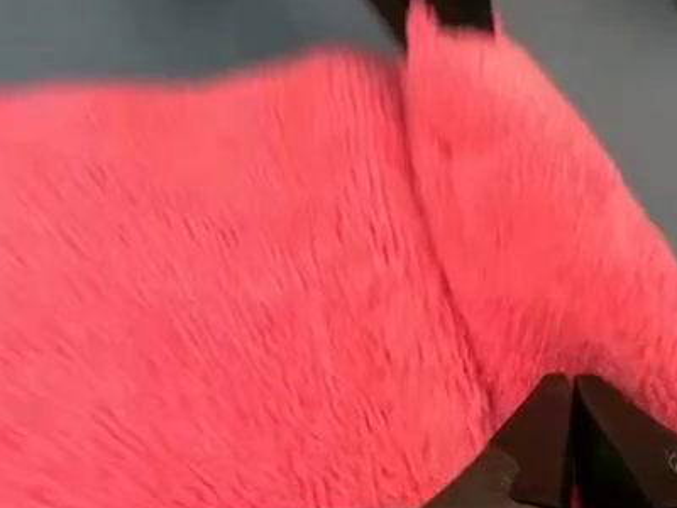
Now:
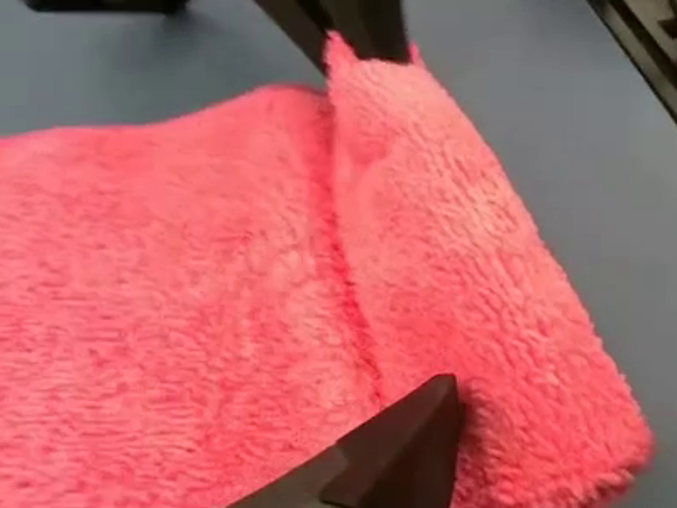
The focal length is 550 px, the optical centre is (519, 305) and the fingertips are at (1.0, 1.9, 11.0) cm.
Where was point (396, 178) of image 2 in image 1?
[509, 182]
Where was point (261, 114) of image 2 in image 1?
[321, 84]
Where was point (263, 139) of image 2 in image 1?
[326, 114]
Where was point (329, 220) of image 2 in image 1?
[412, 215]
